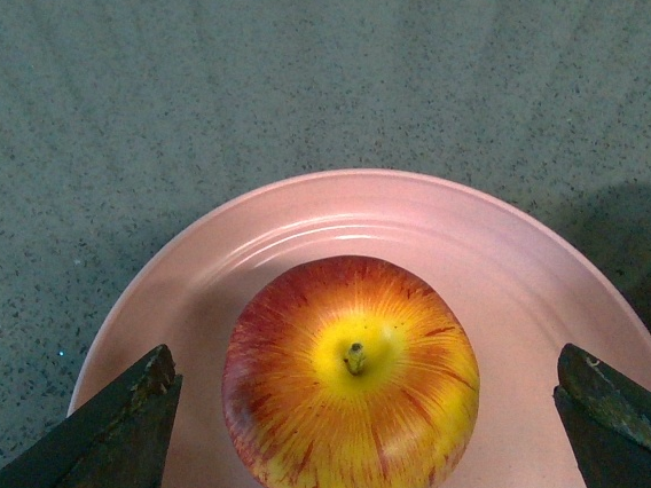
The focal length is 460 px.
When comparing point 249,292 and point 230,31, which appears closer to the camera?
point 249,292

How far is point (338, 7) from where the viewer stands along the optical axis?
1.101ft

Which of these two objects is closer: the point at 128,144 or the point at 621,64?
the point at 128,144

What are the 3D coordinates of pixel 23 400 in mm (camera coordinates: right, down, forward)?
(-116, 60, 170)

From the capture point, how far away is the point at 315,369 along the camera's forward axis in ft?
0.353

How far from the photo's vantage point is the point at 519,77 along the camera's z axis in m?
0.290

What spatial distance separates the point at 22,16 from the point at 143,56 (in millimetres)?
112

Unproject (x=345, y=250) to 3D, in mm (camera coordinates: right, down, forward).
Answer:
(9, 3, 199)

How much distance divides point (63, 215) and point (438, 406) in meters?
0.201

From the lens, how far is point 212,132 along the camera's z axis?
0.258 meters

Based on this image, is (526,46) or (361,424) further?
(526,46)

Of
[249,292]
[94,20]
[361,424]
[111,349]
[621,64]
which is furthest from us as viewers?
[94,20]

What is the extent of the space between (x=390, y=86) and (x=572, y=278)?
165mm

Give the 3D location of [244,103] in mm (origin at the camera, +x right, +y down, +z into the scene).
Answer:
(-48, -83, 273)

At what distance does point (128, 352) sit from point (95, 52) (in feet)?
0.780

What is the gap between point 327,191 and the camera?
198mm

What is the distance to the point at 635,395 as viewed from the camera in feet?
0.265

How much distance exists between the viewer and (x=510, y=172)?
9.54 inches

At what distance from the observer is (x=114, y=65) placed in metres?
0.295

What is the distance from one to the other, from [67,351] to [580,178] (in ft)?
0.843

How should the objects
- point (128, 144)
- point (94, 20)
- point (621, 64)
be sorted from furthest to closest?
point (94, 20) → point (621, 64) → point (128, 144)

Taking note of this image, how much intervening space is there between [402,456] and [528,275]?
10.9 cm

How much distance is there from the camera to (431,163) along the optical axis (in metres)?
0.246
